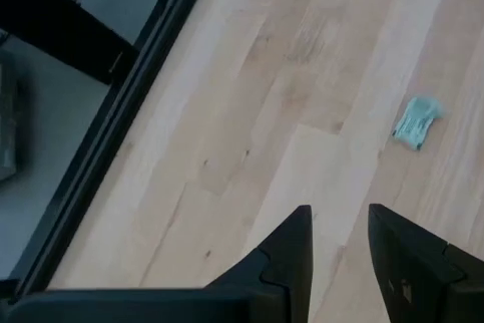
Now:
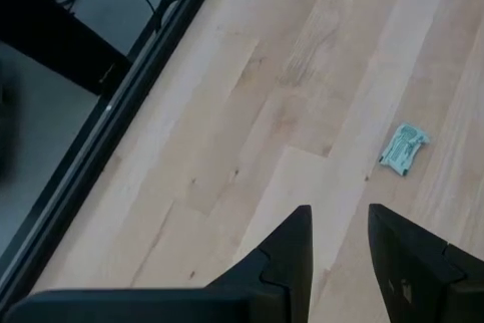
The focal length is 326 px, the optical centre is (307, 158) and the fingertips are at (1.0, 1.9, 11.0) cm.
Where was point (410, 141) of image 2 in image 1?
[423, 114]
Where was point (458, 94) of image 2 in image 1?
[474, 62]
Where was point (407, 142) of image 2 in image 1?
[420, 115]
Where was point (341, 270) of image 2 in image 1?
[356, 245]
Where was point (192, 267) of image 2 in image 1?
[208, 247]
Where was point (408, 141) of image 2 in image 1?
[421, 114]
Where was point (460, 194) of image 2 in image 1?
[477, 165]
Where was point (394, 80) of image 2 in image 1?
[406, 51]
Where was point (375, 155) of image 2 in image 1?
[388, 129]
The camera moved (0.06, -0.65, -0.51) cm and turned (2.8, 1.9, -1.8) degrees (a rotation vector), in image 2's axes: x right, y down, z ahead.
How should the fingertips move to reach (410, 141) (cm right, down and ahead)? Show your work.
Same point in image 1: (423, 114)
Lens distortion: small
With the camera's turn undone = (423, 114) rotated by (-2.8, -1.9, 1.8) degrees = (411, 134)
Shift in y = 134 − 141 = -7 px, too small to triangulate
Depth ≈ 31.0 cm
Right of the camera = (x − centre x) × depth / focal length = (410 − 307) × 31.0 / 326 = 9.8 cm
Down from the camera = (y − centre y) × depth / focal length = (141 − 158) × 31.0 / 326 = -1.6 cm
Offset = (right, down, depth) − fingertips = (9.8, -1.6, 31.0) − (1.0, 1.9, 11.0) = (8.8, -3.5, 20.0) cm
If I closed now, would that point be between the fingertips? no
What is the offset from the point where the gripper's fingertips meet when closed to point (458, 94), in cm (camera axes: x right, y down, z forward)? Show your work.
Same point in image 1: (474, 62)
Lens distortion: small
With the camera's turn undone = (474, 62) rotated by (-2.8, -1.9, 1.8) degrees = (461, 85)
Shift in y = 85 − 94 = -9 px, too small to triangulate
Depth ≈ 32.1 cm
Right of the camera = (x − centre x) × depth / focal length = (458 − 307) × 32.1 / 326 = 14.9 cm
Down from the camera = (y − centre y) × depth / focal length = (94 − 158) × 32.1 / 326 = -6.3 cm
Offset = (right, down, depth) − fingertips = (14.9, -6.3, 32.1) − (1.0, 1.9, 11.0) = (13.9, -8.2, 21.1) cm
If I closed now, would that point be between the fingertips? no
